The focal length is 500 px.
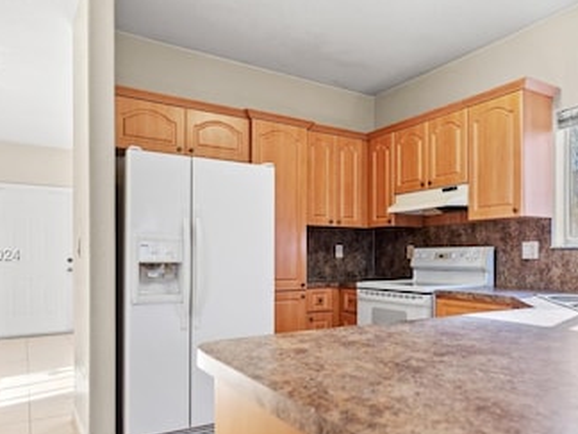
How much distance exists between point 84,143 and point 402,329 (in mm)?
2311

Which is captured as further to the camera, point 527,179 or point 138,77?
point 138,77

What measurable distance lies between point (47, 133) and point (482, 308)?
18.6ft

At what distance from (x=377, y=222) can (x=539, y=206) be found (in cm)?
151

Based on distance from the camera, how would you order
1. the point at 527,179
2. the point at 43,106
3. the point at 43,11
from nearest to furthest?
the point at 527,179
the point at 43,11
the point at 43,106

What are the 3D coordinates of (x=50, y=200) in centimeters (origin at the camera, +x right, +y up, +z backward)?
(-306, 17, -716)

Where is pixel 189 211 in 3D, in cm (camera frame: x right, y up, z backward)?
(-55, 2, -301)

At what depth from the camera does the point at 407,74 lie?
4.24 metres

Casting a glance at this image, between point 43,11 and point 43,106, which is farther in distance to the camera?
point 43,106

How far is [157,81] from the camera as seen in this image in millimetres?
3863

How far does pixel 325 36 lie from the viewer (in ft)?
11.8

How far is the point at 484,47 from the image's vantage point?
3603 millimetres

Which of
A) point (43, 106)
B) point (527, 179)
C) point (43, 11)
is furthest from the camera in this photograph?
point (43, 106)

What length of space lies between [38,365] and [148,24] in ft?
11.4

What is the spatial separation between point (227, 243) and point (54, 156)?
5075 mm

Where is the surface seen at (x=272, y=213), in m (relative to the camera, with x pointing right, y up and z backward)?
(-0.09, 0.01, -3.26)

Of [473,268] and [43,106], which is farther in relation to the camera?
[43,106]

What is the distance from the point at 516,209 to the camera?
294 centimetres

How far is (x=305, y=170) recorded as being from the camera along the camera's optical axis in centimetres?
403

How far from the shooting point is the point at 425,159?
372cm

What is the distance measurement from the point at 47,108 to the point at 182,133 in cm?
261

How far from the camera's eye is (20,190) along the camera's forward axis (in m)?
7.00

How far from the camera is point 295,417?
0.66 metres
